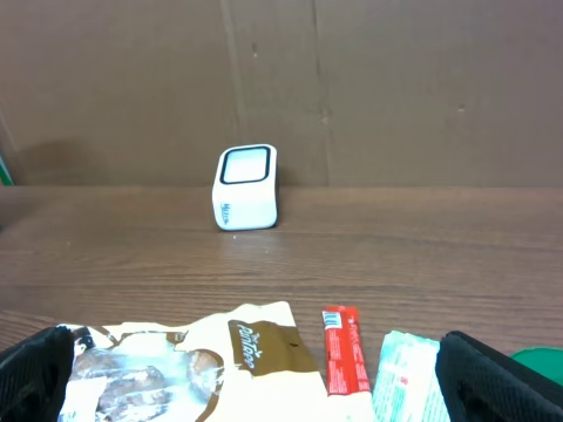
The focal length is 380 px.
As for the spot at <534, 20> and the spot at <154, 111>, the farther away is the spot at <154, 111>.
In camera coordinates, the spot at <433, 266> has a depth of 16.3 in.
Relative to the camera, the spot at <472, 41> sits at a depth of 19.7 in.
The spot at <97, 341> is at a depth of 13.5 in.
